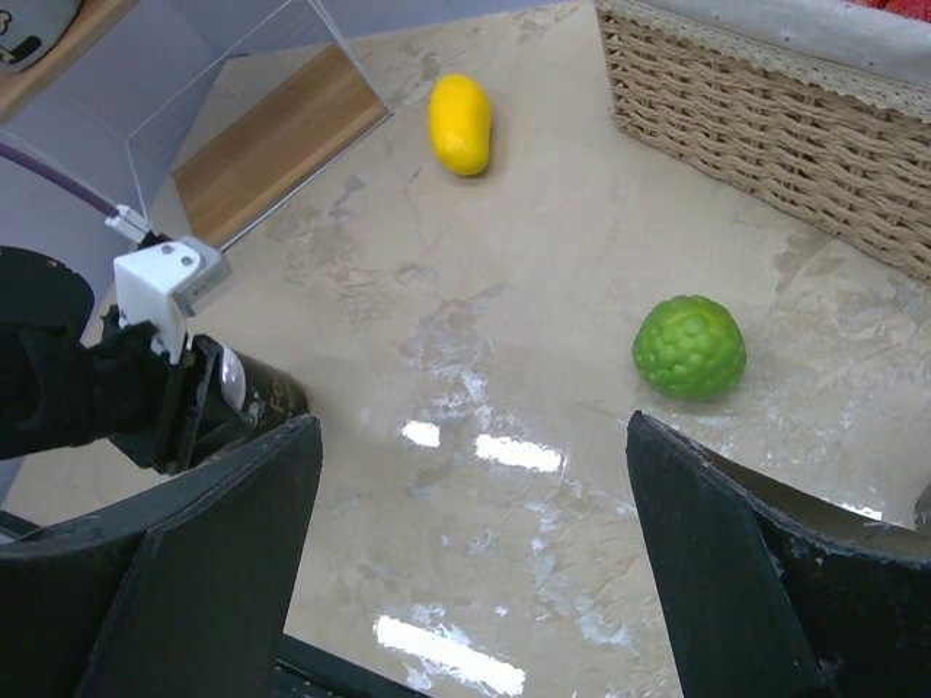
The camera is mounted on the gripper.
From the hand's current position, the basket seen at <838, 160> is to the right.
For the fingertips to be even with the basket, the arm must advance 0.253 meters.
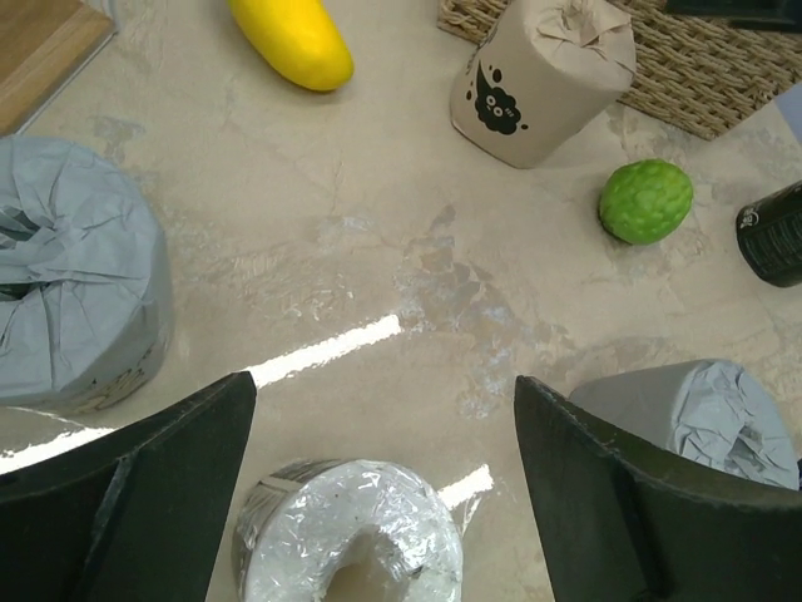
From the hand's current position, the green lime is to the right.
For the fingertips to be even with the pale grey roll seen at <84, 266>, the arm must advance 0.058 meters.
